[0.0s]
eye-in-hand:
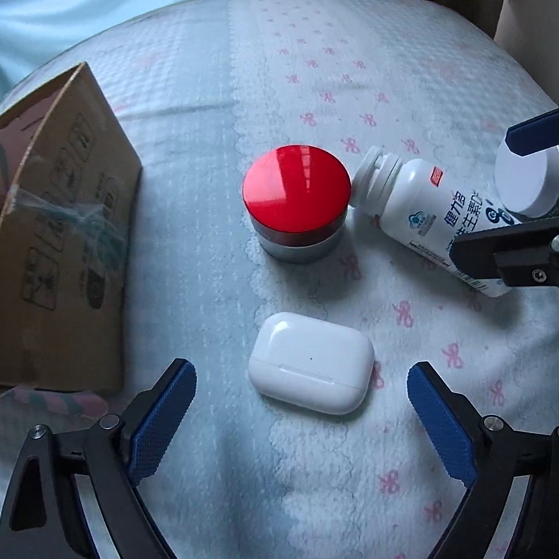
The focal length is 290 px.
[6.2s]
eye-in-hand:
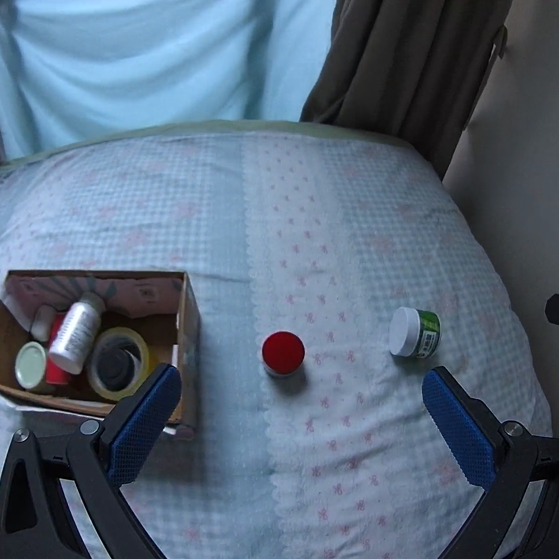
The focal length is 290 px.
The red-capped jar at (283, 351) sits 338 millimetres from the camera.
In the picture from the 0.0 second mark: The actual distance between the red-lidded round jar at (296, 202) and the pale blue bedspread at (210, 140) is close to 110 millimetres.
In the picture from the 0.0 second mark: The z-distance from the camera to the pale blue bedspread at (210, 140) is 182 millimetres.
